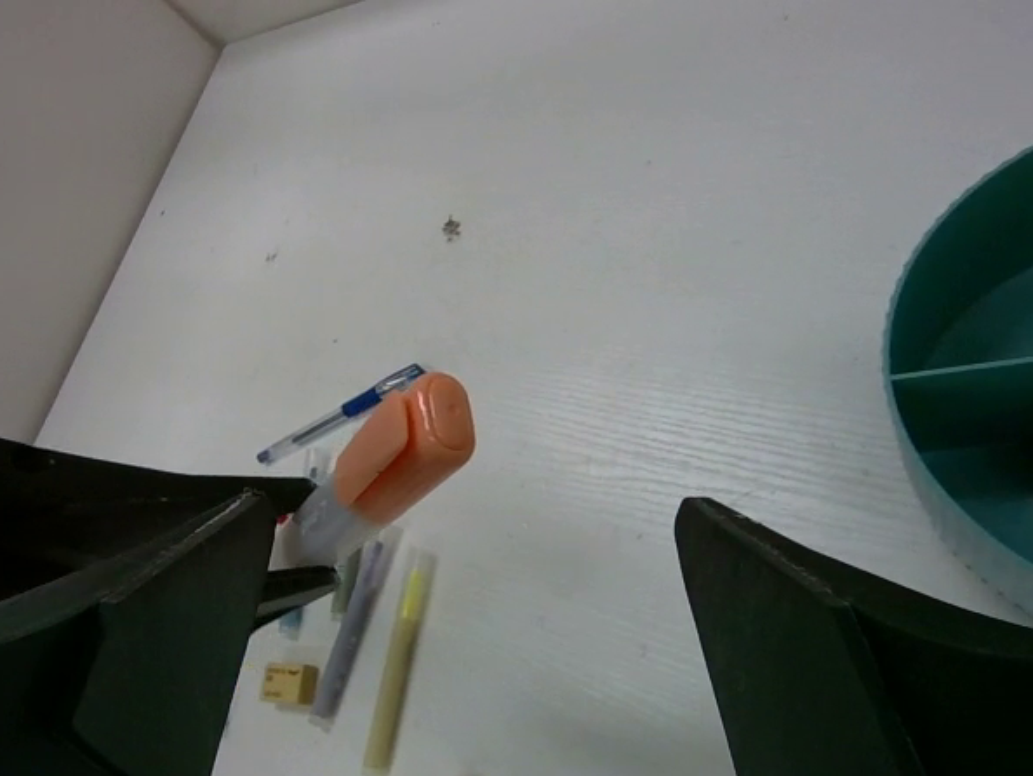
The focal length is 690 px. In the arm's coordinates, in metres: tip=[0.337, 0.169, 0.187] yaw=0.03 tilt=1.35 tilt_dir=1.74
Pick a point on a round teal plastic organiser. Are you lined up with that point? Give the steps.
Round teal plastic organiser: pixel (957, 352)
Spot straight below the gripper: (706, 627)
Error right in the image ~ 0.114 m
Error up in the image ~ 0.086 m
Image right, in the arm's axes = (cos(yaw), sin(yaw)) = (cos(0.03), sin(0.03)) = (1.000, 0.030)
Image up, in the arm's axes = (-sin(yaw), cos(yaw)) = (-0.030, 1.000)
Move = error right * image right + error up * image up = 0.114 * (1.000, 0.030) + 0.086 * (-0.030, 1.000) = (0.111, 0.089) m
Target = tip + move = (0.337, 0.169) + (0.111, 0.089) = (0.448, 0.258) m
Distance to move = sqrt(0.111**2 + 0.089**2) = 0.142 m
Lined up (within 0.02 m)? 0.142 >= 0.02, so no
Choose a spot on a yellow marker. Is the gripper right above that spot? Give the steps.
Yellow marker: pixel (416, 587)
Spot straight below the gripper: (706, 627)
Error right in the image ~ -0.152 m
Error up in the image ~ 0.035 m
Image right, in the arm's axes = (cos(yaw), sin(yaw)) = (cos(0.03), sin(0.03)) = (1.000, 0.030)
Image up, in the arm's axes = (-sin(yaw), cos(yaw)) = (-0.030, 1.000)
Move = error right * image right + error up * image up = -0.152 * (1.000, 0.030) + 0.035 * (-0.030, 1.000) = (-0.153, 0.030) m
Target = tip + move = (0.337, 0.169) + (-0.153, 0.030) = (0.184, 0.199) m
Distance to move = sqrt((-0.153)**2 + 0.030**2) = 0.156 m
Lined up (within 0.02 m)? 0.156 >= 0.02, so no
